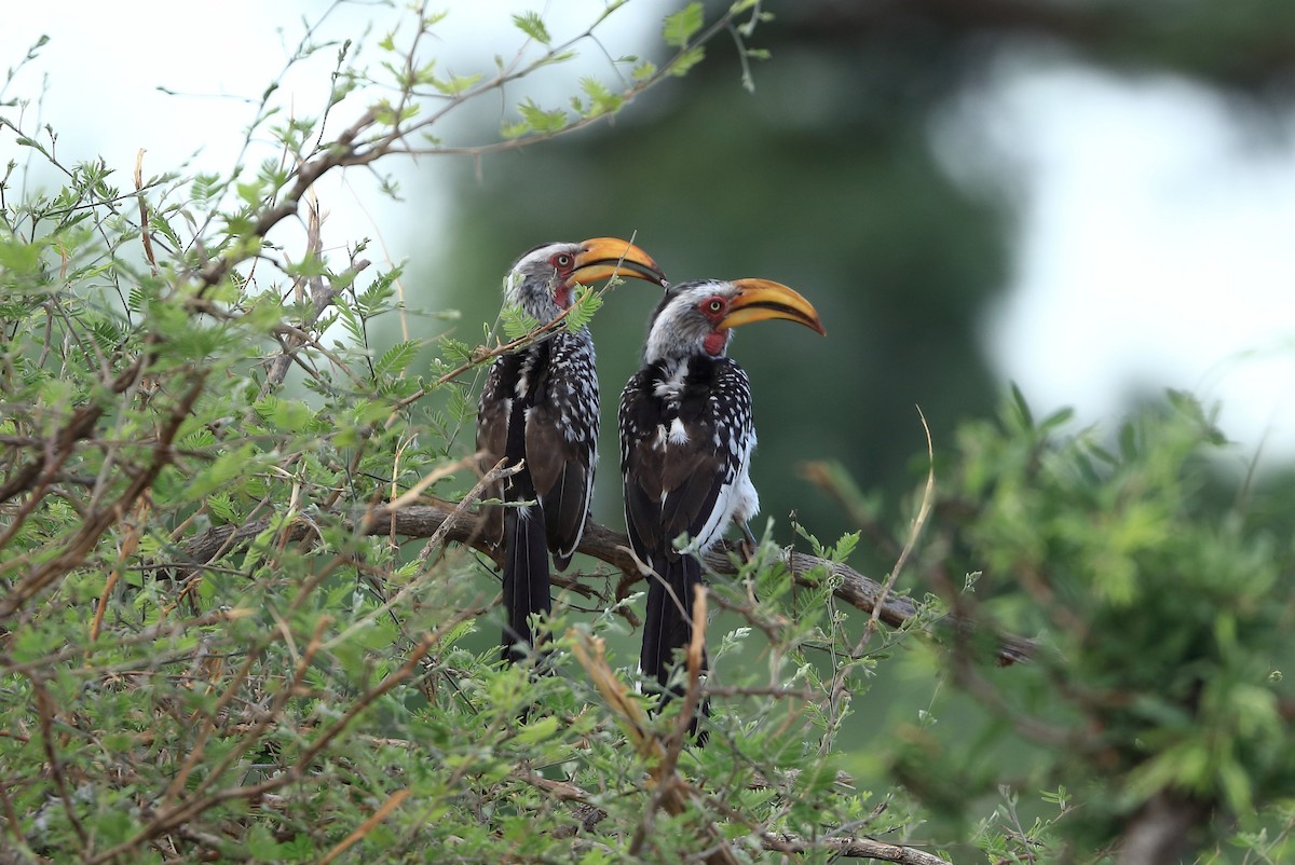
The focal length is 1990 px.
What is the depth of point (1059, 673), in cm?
99.6
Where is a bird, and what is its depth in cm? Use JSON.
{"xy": [692, 450], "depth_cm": 183.8}
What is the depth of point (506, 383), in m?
1.911
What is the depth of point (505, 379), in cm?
191.7
